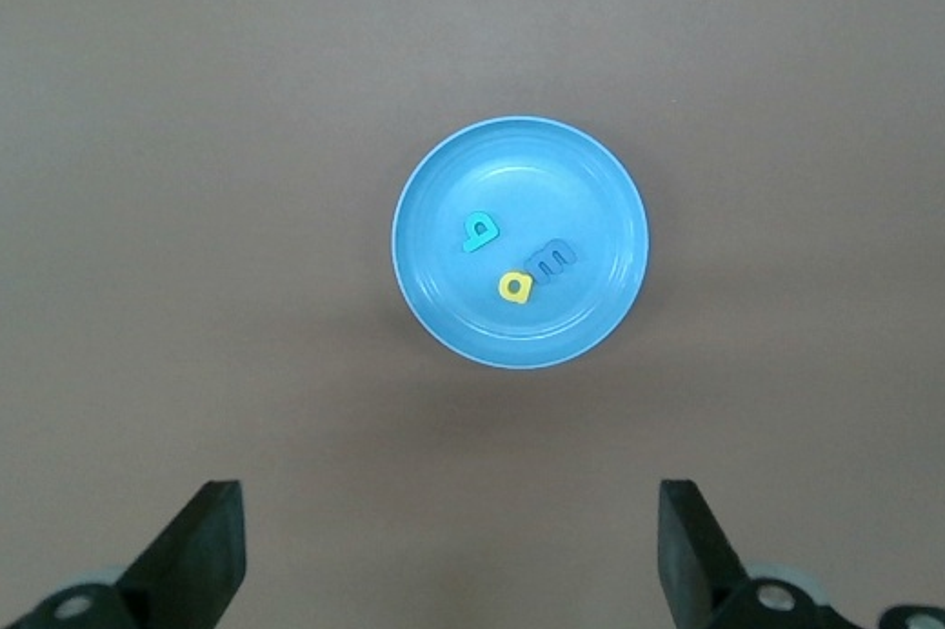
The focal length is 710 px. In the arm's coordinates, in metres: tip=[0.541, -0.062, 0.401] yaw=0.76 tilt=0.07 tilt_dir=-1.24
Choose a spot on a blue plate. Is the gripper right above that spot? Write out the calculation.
Blue plate: at (551, 189)
Where the gripper would land: (501, 229)
Offset right in the image ≈ 0.040 m
Offset up in the image ≈ 0.031 m
Image right, in the arm's axes = (cos(yaw), sin(yaw)) = (cos(0.76), sin(0.76)) = (0.725, 0.689)
Image up, in the arm's axes = (-sin(yaw), cos(yaw)) = (-0.689, 0.725)
Move = offset right · image right + offset up · image up = 0.040 · (0.725, 0.689) + 0.031 · (-0.689, 0.725) = (0.008, 0.050) m
Target = tip + move = (0.541, -0.062) + (0.008, 0.050) = (0.549, -0.012) m
Distance to move = √(0.008² + 0.050²) = 0.051 m
Lined up (within 0.02 m)? 0.051 ≥ 0.02, so no
